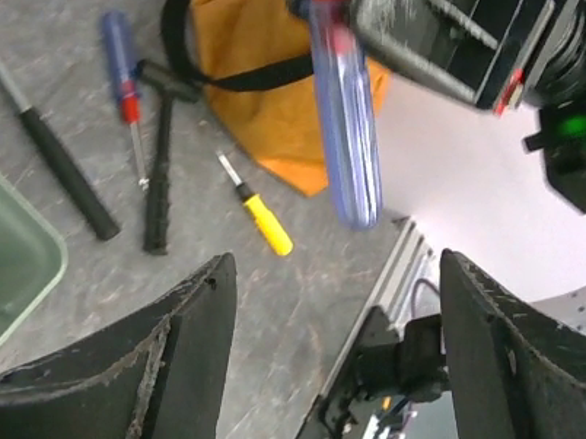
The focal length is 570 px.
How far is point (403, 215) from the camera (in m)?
0.96
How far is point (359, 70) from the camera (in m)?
0.18
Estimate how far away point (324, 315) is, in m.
0.71
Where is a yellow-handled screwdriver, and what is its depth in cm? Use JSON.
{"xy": [279, 239], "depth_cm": 67.2}
